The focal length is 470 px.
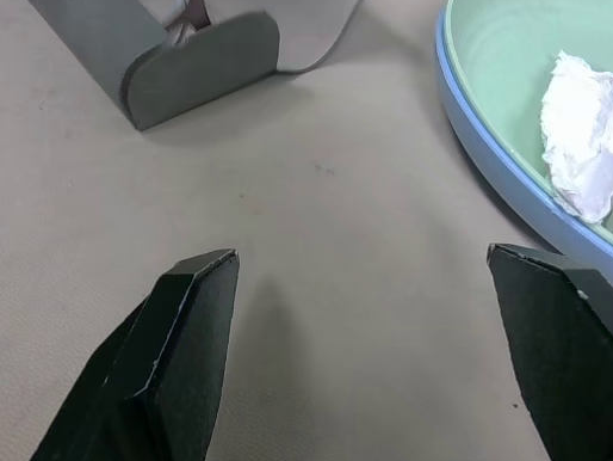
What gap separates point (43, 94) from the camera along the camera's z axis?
147 mm

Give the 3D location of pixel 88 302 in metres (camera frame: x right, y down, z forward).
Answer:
(-0.053, 0.018, 0.115)

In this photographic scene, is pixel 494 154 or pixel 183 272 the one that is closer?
pixel 183 272

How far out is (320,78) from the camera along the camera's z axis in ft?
0.591

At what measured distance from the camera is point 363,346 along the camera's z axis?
0.123m

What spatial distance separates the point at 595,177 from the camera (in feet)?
0.459

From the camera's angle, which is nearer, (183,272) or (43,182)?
(183,272)

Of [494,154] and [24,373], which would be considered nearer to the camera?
[24,373]

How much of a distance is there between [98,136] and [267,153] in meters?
0.052

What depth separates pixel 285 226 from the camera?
0.458 feet

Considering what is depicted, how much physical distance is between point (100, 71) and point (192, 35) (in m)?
0.031

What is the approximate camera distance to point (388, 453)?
0.360ft

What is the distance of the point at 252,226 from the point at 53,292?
0.054m

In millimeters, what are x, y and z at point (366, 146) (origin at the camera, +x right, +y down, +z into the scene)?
(21, -30, 166)

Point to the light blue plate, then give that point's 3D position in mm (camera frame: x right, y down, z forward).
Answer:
[508,190], at (64, -13, 147)

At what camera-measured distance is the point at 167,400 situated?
0.064 metres

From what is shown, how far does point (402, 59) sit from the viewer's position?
19.8cm

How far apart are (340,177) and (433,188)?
33 mm
